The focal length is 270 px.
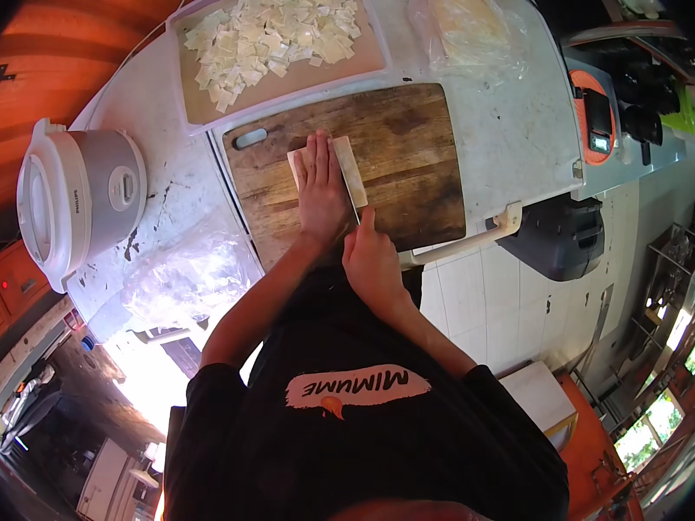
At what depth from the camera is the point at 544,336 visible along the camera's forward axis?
1.782m

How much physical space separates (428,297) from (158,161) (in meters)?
1.537

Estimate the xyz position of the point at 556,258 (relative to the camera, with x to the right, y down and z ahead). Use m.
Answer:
(0.806, -0.008, 0.801)

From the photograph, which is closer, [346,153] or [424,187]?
[346,153]

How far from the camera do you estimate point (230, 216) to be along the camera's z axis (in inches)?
18.51

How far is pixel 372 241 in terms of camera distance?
345 mm

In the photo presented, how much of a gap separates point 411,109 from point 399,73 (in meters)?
0.076

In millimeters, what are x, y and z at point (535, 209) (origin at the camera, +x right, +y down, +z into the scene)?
(749, -202, 858)

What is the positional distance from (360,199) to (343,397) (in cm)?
29.5

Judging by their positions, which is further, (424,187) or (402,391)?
(424,187)

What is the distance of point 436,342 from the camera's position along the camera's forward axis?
0.342m

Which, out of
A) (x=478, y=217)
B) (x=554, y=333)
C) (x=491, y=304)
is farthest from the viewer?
(x=554, y=333)

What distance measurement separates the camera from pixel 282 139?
0.406 m

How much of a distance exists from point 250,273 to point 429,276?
1.227 meters

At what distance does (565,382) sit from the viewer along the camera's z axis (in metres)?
1.950

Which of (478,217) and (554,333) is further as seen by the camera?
(554,333)

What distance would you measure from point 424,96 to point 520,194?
0.288m

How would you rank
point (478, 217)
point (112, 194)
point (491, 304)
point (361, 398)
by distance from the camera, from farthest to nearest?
point (491, 304), point (478, 217), point (112, 194), point (361, 398)

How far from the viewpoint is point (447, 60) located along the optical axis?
12.75 inches

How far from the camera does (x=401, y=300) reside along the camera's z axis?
33.9 centimetres

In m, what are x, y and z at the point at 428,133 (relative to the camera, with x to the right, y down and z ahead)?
(0.140, -0.217, 0.408)

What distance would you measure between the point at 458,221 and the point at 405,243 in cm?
11.1

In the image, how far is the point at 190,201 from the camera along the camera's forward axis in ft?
1.486
